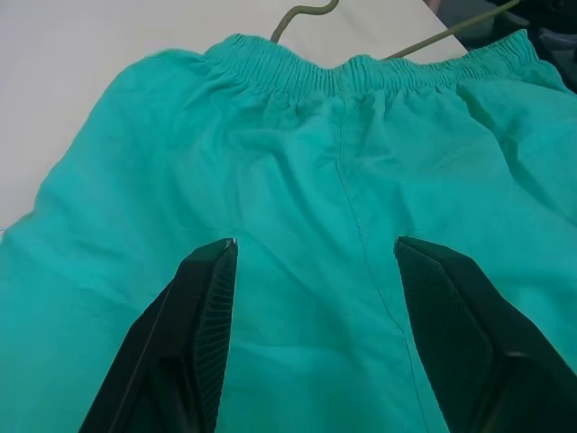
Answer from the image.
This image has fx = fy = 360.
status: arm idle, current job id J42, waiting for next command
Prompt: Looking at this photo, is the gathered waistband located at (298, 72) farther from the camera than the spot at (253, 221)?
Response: Yes.

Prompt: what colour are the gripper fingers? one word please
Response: black

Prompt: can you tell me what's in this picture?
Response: a teal garment with an elastic-looking waistband is spread out on a pale surface, with two dark gripper fingers over it and a greenish cord near the top.

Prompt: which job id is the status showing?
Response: it's J42

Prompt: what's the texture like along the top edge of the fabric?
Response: it's bunched up into lots of small gathers.

